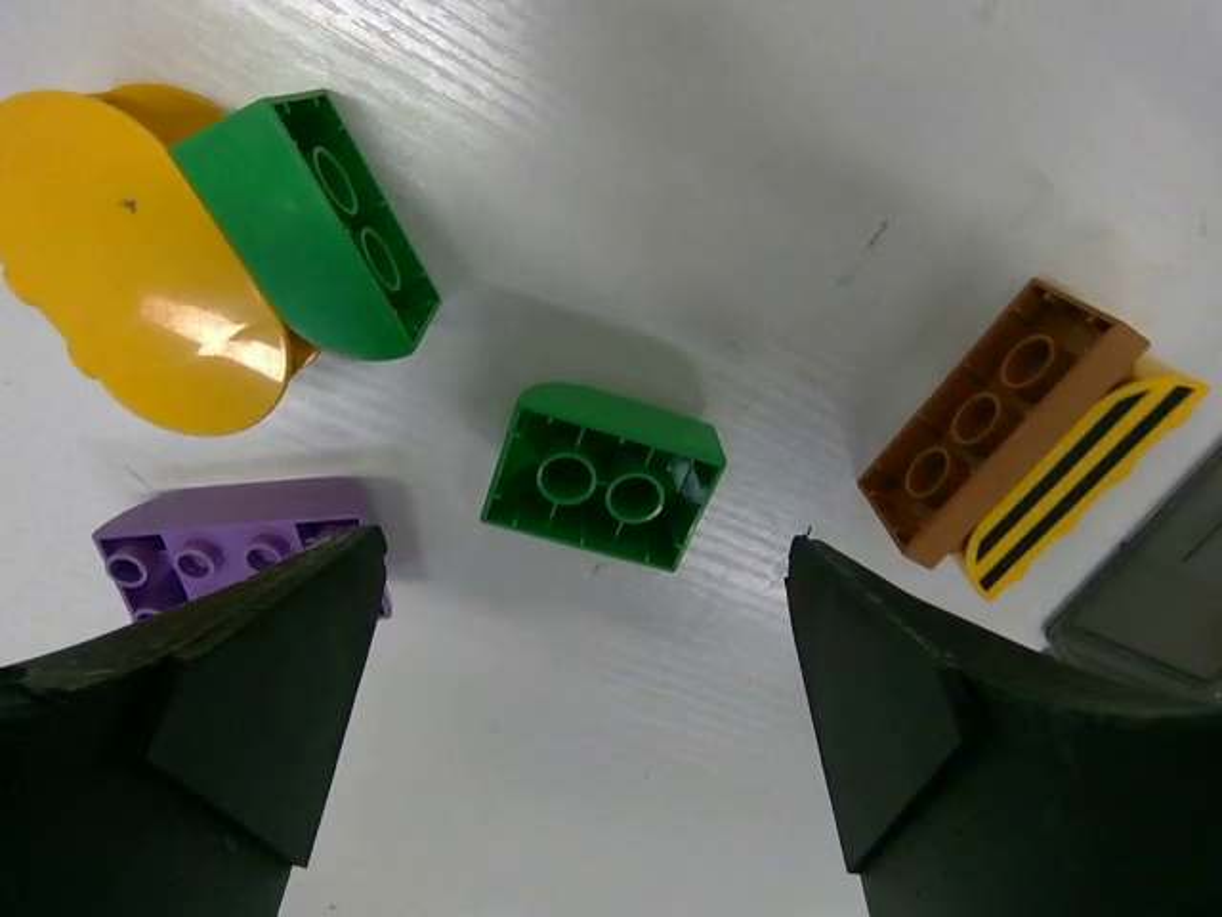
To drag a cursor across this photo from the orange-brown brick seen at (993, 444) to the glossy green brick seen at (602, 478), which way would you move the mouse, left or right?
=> Left.
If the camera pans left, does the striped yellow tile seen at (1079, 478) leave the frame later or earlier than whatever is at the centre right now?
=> Earlier.
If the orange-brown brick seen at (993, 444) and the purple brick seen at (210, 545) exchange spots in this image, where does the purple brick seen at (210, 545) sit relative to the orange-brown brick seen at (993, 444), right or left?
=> Right.
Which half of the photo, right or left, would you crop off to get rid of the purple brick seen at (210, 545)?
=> Left.
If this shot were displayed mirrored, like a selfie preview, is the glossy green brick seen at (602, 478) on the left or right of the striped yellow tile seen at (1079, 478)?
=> Right.
